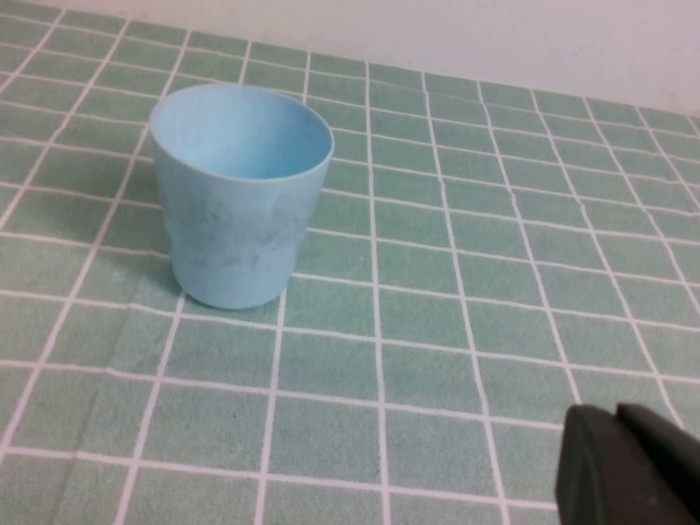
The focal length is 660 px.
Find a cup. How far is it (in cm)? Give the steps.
Position in the image: (242, 152)
Endpoints: (234, 85), (265, 302)
Span in the image = √((265 - 234)² + (302 - 85)²) = 219 px
Real span ≈ 10.7 cm
Depth = focal length · real span / span in the image = 660 · 10.7 / 219 = 32.2 cm
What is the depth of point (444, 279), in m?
0.384
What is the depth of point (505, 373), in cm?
33.6
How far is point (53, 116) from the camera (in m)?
0.437
